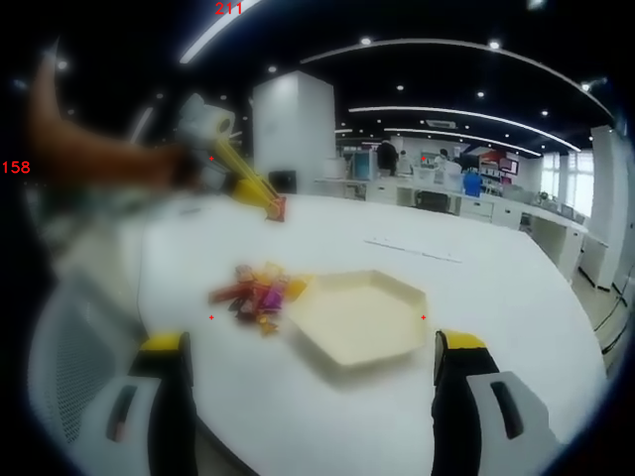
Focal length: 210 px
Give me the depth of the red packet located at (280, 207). 268 millimeters
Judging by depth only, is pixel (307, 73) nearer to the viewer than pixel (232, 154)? no
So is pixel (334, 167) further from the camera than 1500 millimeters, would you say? yes
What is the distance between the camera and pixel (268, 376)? 211 millimeters
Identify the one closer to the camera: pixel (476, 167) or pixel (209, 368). pixel (209, 368)
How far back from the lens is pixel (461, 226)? 758 millimeters
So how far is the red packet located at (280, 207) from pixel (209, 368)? 235 millimeters
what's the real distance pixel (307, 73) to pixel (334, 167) 1761 millimeters
